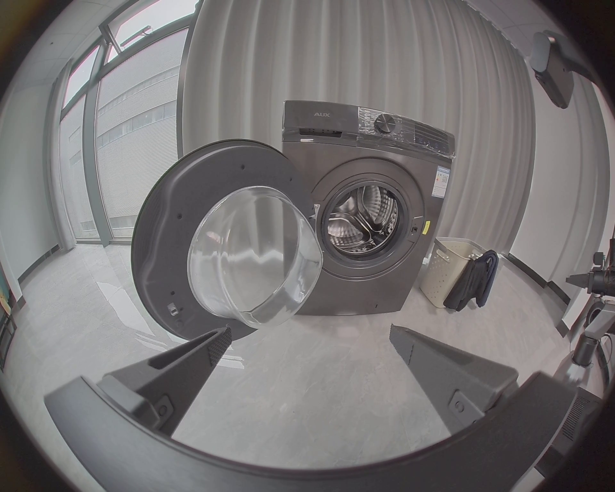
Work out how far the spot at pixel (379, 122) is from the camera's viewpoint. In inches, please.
~15.6 in
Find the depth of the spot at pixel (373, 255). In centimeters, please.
~66.1 cm
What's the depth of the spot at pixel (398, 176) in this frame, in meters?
~0.488 m
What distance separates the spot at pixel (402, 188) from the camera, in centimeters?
~50.7 cm
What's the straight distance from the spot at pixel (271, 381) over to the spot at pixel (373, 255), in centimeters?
~62.5 cm
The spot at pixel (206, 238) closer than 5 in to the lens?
No
